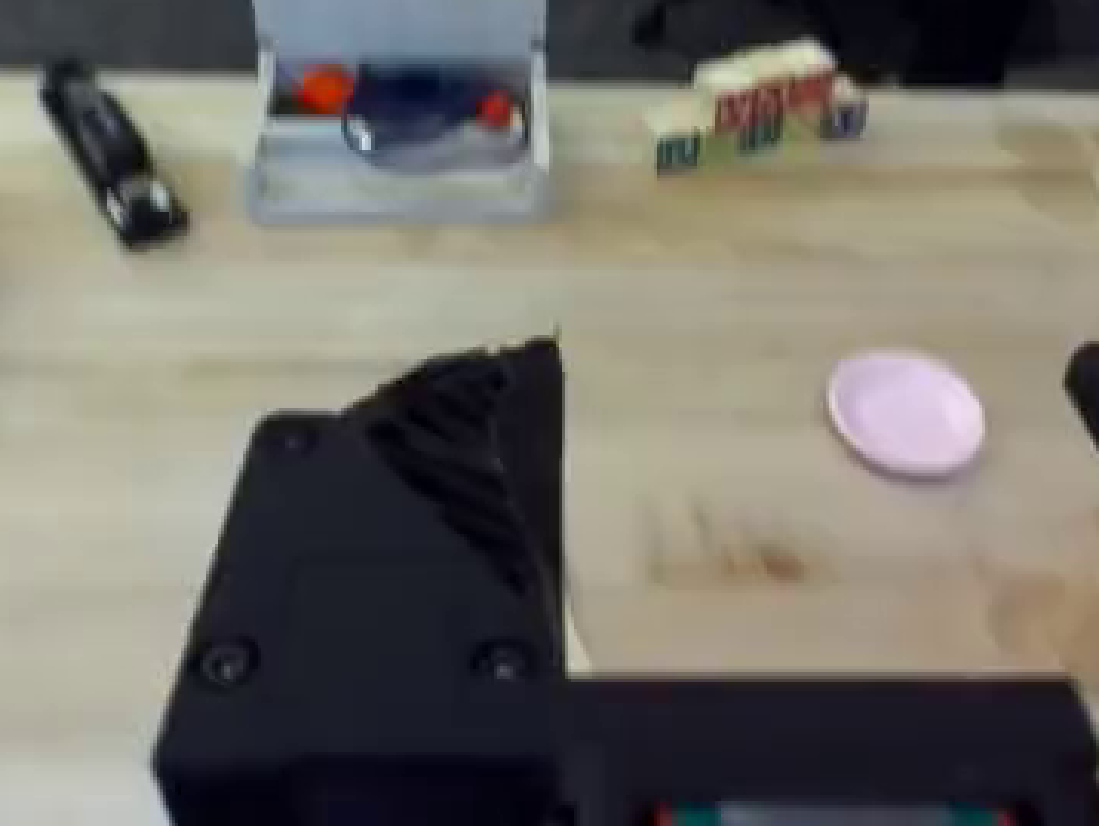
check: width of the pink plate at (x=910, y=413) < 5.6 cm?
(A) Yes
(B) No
B
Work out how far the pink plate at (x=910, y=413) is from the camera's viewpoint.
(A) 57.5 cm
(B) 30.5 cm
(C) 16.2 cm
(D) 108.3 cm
A
